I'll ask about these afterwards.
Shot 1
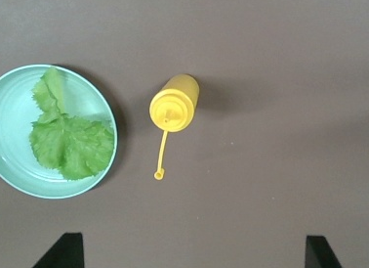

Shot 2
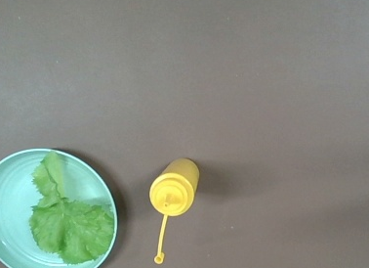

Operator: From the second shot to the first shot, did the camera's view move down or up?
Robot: down
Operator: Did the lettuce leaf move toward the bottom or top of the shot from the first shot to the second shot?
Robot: bottom
